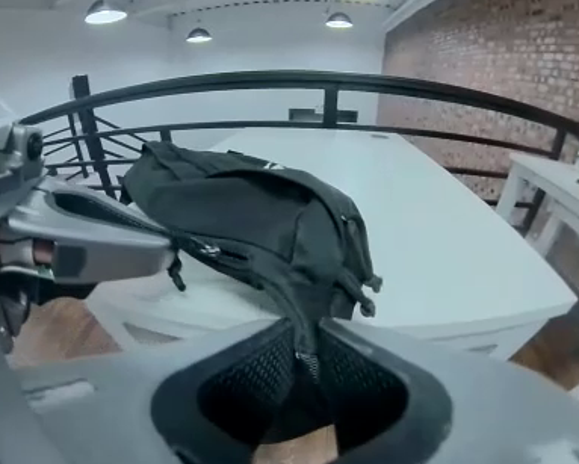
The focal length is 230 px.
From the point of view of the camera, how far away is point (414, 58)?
2.89 metres

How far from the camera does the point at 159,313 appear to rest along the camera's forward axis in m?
0.19

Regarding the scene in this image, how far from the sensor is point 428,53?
2.44 meters

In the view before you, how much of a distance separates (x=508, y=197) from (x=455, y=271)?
0.88 m

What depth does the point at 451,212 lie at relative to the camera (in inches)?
12.00

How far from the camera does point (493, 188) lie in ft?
5.17

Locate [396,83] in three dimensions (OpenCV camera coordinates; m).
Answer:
(0.452, -0.623, 0.773)

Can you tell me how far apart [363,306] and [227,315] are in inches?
4.49

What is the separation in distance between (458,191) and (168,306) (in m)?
0.49

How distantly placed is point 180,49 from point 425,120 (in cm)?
593.3

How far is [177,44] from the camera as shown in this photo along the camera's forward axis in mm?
4332

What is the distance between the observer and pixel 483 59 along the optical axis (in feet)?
4.59

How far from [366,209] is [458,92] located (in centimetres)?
96.3

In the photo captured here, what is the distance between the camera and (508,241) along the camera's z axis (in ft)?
0.77

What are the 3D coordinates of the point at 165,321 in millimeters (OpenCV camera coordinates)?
(-112, 82, 191)

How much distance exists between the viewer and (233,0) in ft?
11.78

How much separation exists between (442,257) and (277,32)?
6171mm

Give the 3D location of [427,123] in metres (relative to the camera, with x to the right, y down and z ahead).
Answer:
(2.069, -1.611, 2.806)
